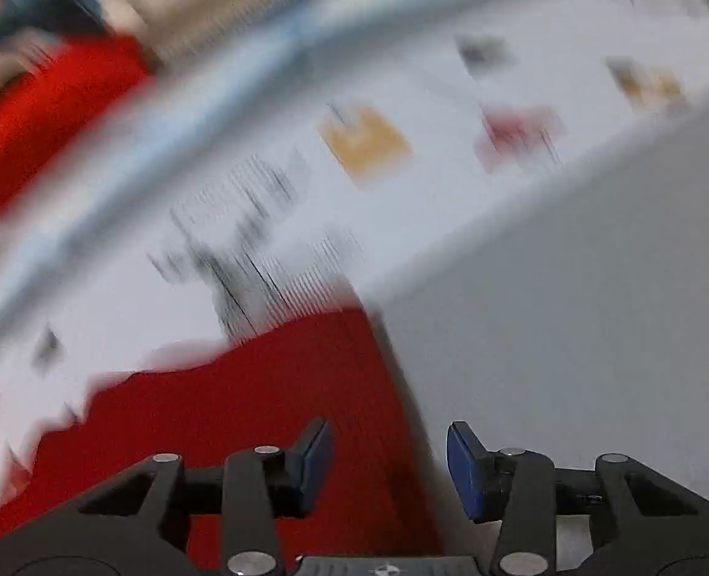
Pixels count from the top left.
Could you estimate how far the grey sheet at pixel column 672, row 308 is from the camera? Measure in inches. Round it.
about 8in
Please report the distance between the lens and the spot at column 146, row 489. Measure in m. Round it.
about 0.08m
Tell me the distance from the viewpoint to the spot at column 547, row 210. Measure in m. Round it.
about 0.28m
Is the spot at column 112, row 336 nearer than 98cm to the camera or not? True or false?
true
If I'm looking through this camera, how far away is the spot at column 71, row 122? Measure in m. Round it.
about 0.68m
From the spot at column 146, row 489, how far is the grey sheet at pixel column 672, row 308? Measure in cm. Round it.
about 25cm
